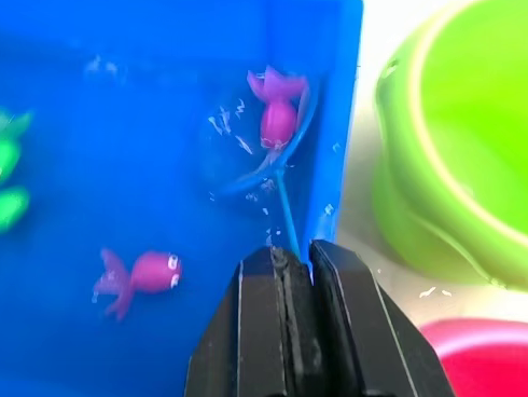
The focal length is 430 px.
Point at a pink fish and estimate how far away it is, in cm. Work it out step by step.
Location: (276, 118)
Opposite edges: (261, 144), (279, 73)
Size in pixels = sqrt((279 - 261)^2 + (144 - 73)^2) = 73 px
True size: about 3.4 cm
Depth = focal length * true size / size in pixels = 430 * 3.4 / 73 = 20.0 cm
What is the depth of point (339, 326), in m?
0.065
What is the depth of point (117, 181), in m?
0.204
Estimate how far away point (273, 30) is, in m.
0.191
